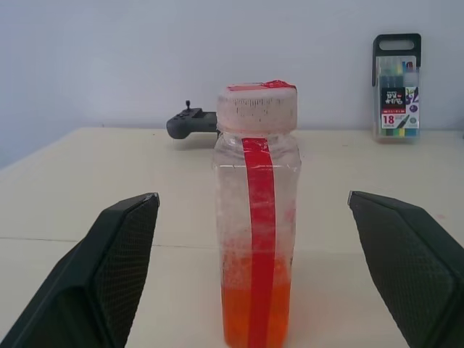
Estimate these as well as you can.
Relative to the camera, the white cap sits at a depth of 124 mm.
The longest measurement of the white cap is around 36 mm.
The real width of the white cap is roughly 23 mm.
Between the bottle at (257,163) and the white cap at (257,109), the distance is 24 mm.
